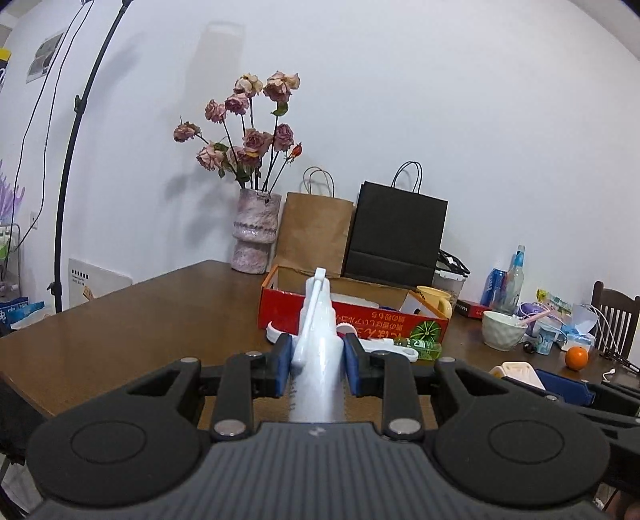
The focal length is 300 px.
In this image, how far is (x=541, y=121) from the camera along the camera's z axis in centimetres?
81.2

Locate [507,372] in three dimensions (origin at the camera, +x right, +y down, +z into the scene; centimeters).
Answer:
(13.0, 7.3, 16.7)

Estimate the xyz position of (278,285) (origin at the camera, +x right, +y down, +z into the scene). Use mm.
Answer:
(-95, 44, 699)

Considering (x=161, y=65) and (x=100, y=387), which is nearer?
(x=100, y=387)

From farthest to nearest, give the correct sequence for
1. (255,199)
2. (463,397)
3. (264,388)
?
1. (255,199)
2. (264,388)
3. (463,397)

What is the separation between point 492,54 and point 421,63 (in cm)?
33.4

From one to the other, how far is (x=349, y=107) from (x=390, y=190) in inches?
13.05

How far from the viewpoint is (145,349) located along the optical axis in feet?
1.075

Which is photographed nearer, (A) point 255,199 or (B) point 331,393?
(B) point 331,393

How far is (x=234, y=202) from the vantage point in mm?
948

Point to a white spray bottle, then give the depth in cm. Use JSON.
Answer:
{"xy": [318, 352], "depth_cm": 13.0}

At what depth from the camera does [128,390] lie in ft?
0.228

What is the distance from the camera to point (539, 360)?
537 millimetres

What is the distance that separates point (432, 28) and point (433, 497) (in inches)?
50.24

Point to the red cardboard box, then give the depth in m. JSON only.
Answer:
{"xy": [352, 318], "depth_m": 0.481}

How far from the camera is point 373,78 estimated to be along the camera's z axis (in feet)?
2.792

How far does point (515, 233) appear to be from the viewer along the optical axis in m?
0.889

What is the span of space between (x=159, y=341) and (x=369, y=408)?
0.930 ft

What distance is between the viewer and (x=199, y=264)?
0.838 m
